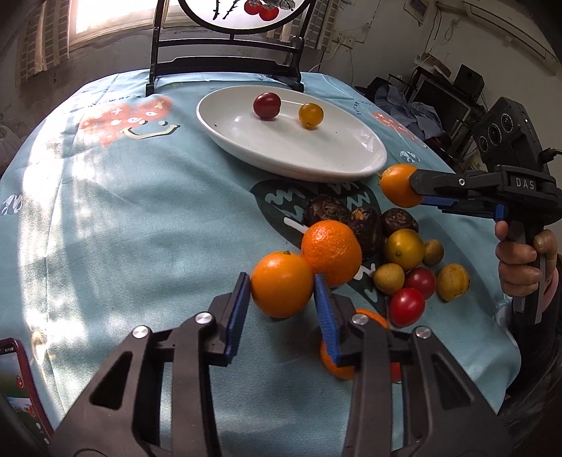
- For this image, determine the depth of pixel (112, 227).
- 13.2 centimeters
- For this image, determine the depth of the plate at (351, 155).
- 28.1 centimeters
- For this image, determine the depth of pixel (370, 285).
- 16.1 centimeters
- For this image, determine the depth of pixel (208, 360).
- 6.4 centimeters
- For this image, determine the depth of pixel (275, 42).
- 82.2 centimeters
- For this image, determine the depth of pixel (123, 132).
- 20.4 centimeters
